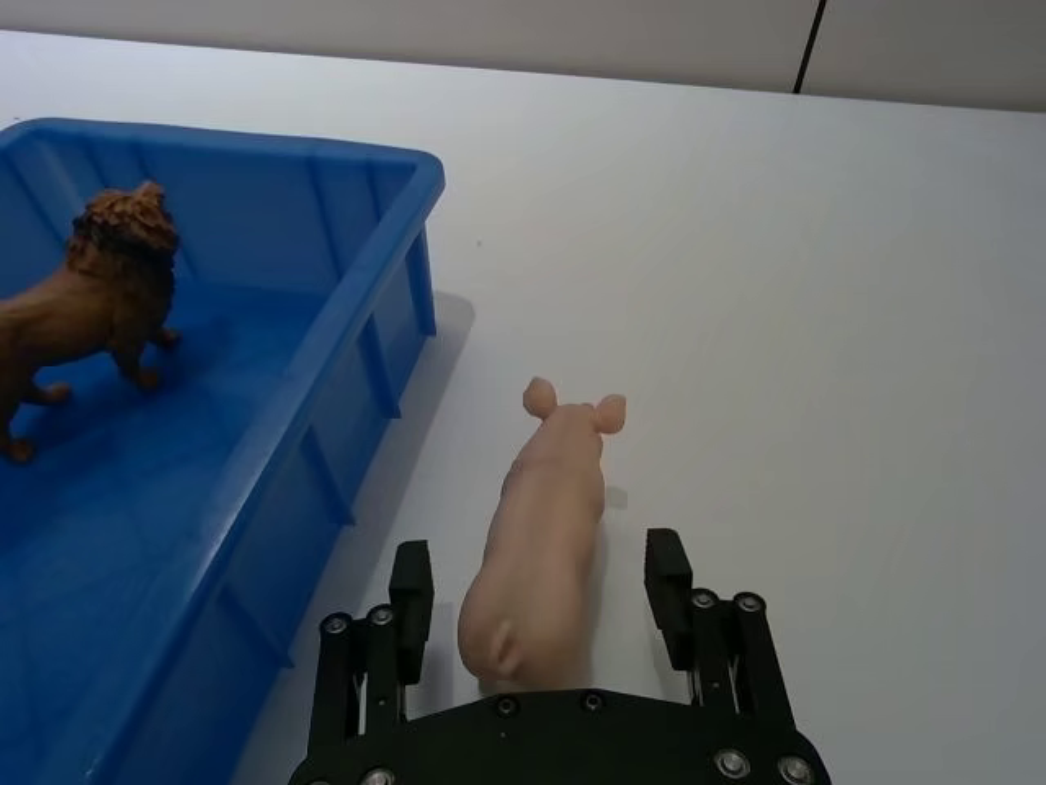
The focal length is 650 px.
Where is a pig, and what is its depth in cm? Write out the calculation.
Location: (548, 493)
Edge pixels: (489, 528), (598, 551)
Span in the image = sqrt((598 - 489)^2 + (551 - 528)^2) = 111 px
Physical span: about 2.8 cm
Distance from the camera = focal length * physical span / span in the image = 650 * 2.8 / 111 = 16.4 cm
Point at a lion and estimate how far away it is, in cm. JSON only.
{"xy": [98, 301], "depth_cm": 21.7}
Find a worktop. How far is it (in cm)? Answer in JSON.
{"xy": [785, 295], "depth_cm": 29.4}
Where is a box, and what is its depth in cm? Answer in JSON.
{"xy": [352, 426], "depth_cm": 20.3}
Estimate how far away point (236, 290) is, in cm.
28.8
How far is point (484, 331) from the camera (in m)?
0.28
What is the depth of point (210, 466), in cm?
22.7
